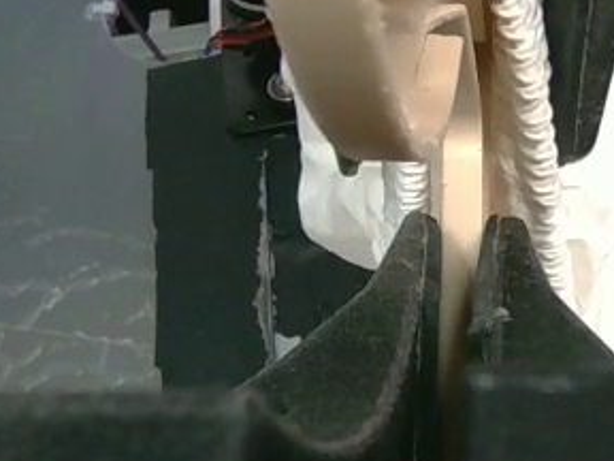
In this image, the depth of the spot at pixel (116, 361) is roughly 47cm.
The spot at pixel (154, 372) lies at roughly 46cm from the camera.
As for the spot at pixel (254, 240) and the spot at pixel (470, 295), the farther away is the spot at pixel (254, 240).
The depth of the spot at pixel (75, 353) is 47cm.
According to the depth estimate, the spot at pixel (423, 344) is 9cm from the camera.
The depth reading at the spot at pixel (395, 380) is 8cm.
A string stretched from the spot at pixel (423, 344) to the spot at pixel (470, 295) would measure 2cm.
